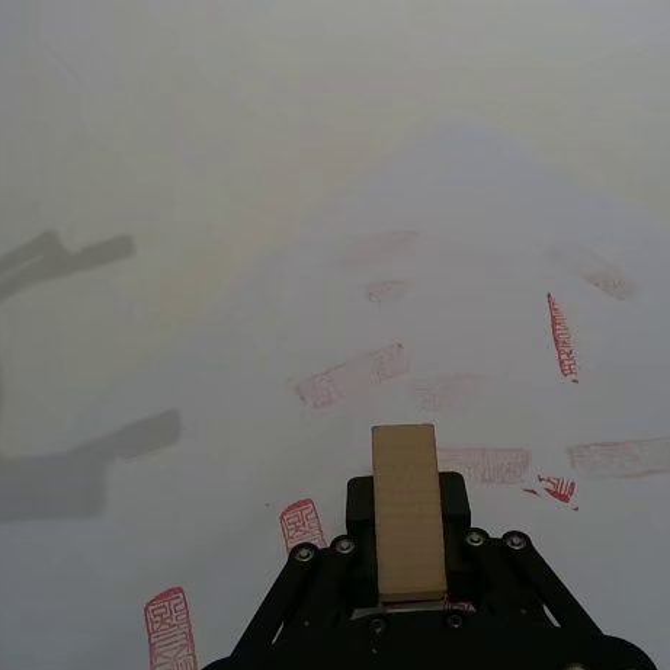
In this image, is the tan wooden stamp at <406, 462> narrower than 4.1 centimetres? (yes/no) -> yes
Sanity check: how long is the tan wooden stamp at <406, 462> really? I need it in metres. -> approximately 0.047 metres
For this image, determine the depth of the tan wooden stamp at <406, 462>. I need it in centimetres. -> approximately 16.2 centimetres
